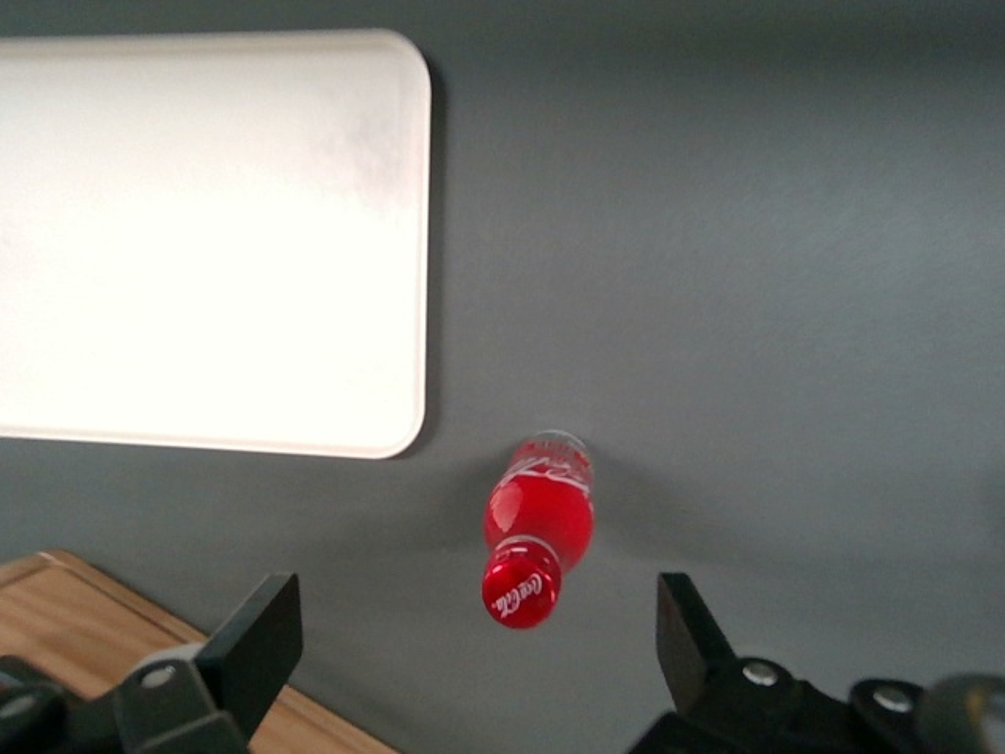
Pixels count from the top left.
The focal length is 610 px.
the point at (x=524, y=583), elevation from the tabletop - 183 mm
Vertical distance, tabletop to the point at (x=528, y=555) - 176 mm
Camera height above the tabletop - 388 mm
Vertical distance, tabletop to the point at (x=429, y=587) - 0 mm
